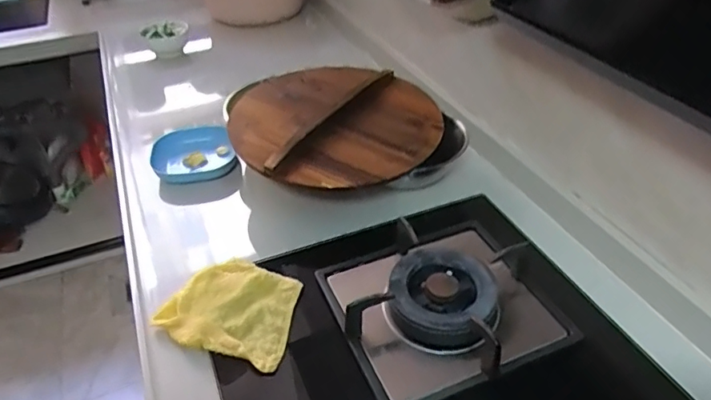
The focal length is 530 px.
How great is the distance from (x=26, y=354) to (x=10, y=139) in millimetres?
708

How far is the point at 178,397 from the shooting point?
634 millimetres

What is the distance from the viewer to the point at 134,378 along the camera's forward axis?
1440 mm

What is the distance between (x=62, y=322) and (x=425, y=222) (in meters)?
1.471

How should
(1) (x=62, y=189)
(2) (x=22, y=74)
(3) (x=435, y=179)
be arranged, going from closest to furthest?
(3) (x=435, y=179), (2) (x=22, y=74), (1) (x=62, y=189)

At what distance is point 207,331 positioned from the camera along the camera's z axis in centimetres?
61.9

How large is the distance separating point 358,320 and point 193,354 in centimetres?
20.0

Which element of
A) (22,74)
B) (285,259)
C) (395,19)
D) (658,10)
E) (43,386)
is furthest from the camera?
(658,10)

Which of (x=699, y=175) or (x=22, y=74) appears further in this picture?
(x=22, y=74)

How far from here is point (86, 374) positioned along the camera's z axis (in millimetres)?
1490

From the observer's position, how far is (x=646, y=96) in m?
0.595

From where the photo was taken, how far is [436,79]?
987mm

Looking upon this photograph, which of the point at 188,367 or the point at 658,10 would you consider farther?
the point at 658,10

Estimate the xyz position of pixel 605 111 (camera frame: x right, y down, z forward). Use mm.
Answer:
(312, -110, 662)

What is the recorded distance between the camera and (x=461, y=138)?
82.1cm

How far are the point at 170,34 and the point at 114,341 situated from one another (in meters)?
1.070

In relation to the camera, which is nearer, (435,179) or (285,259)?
(285,259)

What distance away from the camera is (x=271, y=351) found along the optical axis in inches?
23.73

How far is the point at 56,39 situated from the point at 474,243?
1243 millimetres

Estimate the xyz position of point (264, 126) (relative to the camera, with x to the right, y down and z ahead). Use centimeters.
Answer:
(-14.5, -11.7, 84.5)

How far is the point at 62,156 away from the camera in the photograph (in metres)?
2.200

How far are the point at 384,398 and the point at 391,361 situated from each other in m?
0.098

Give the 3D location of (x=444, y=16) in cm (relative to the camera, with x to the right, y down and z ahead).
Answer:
(15.1, -31.0, 89.5)
